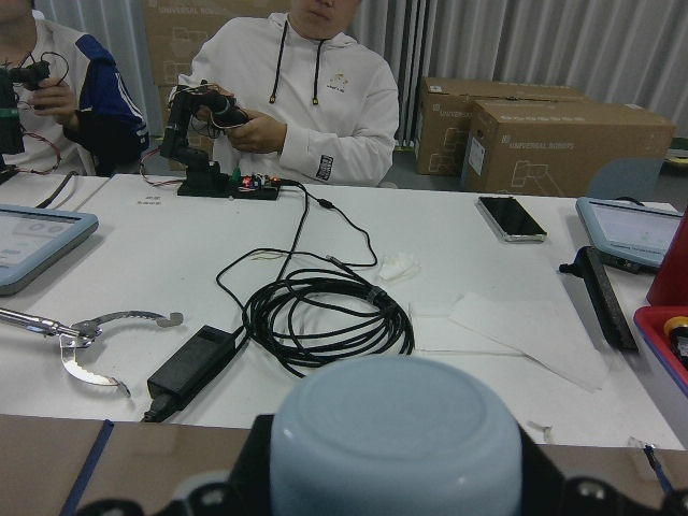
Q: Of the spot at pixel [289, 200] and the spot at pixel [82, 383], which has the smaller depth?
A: Going with the spot at pixel [82, 383].
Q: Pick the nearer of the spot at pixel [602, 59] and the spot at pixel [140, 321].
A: It's the spot at pixel [140, 321].
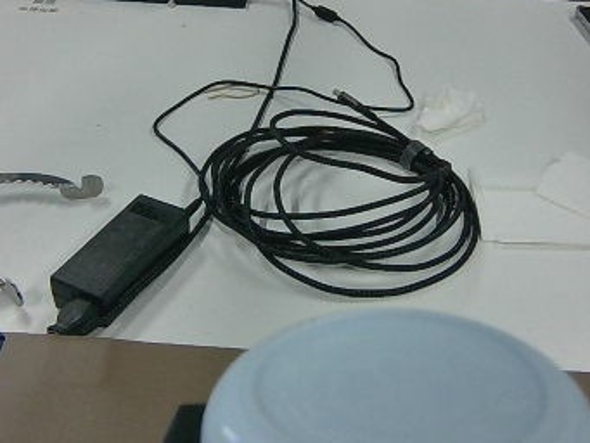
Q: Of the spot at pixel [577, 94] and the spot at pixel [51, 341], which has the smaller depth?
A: Going with the spot at pixel [51, 341].
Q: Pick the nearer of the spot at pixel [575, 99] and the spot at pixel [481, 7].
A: It's the spot at pixel [575, 99].
